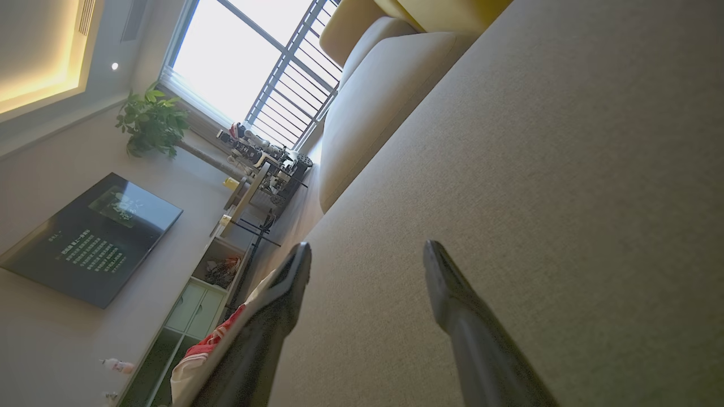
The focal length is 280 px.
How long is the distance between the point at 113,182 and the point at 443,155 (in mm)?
3438

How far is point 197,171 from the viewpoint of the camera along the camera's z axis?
3.41 meters

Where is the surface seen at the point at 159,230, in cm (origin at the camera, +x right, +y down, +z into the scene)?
(-195.1, 4.3, 265.2)

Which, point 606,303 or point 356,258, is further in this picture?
point 356,258

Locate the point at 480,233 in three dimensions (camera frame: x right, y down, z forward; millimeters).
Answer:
(83, 5, 196)

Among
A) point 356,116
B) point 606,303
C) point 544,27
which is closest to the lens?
point 606,303

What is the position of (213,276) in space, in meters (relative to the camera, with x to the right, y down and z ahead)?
(-1.411, 0.472, 2.631)

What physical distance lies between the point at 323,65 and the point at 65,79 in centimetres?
278.1

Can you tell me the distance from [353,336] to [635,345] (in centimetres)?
19.5

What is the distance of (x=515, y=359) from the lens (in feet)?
0.21

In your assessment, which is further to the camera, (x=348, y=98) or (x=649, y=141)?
(x=348, y=98)

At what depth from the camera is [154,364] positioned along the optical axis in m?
1.84

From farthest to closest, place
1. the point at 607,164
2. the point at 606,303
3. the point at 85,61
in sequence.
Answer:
the point at 85,61
the point at 607,164
the point at 606,303

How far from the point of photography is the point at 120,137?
3034mm

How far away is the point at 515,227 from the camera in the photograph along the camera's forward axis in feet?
0.58

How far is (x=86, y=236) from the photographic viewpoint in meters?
2.23

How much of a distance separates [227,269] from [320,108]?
8.377ft

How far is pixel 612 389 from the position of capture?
0.381 ft

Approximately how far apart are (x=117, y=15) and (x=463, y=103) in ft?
12.95

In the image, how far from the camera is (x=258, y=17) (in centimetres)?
330.7

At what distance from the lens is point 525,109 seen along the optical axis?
0.22 metres

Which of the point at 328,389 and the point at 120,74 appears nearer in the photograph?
the point at 328,389

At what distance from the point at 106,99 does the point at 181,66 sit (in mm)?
984
